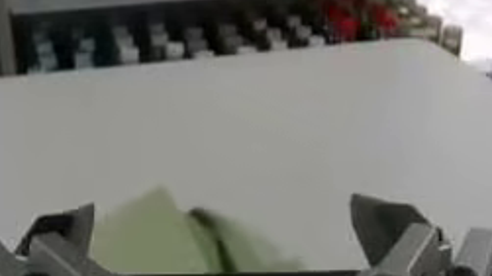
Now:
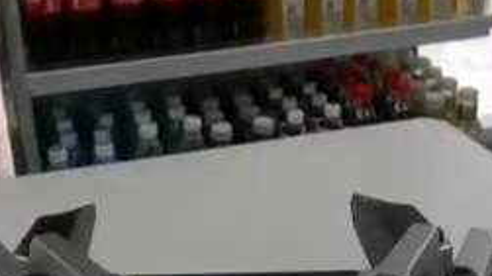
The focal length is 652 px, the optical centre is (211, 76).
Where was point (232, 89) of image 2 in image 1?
[216, 18]
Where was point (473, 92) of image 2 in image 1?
[457, 31]
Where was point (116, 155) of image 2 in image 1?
hidden
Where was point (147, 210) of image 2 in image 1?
[128, 112]
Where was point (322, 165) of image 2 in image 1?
[307, 76]
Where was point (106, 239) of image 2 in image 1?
[85, 137]
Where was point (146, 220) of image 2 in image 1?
[126, 120]
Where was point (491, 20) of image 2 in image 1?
out of view
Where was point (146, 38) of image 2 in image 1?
out of view
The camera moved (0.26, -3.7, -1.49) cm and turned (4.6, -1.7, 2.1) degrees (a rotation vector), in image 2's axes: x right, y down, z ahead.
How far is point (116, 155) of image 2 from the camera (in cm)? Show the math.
In image 1: hidden, so can't triangulate
Depth ≈ 118.9 cm
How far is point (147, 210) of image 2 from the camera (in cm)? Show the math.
In image 1: (128, 112)
Lens distortion: small
With the camera's turn undone = (128, 112) rotated by (-4.6, 1.7, -2.1) degrees = (149, 167)
Disparity in y = 167 - 210 = -43 px
Pixels from centre = 167 - 76 = 91 px
Depth = (focal length × move down - pixels from centre × move ahead) / disparity = (652 × (-3.7) - 91 × (-1.49)) / (-43) = (-2412.4 - (-135.59)) / (-43) = -2276.81 / (-43) = 52.9 cm
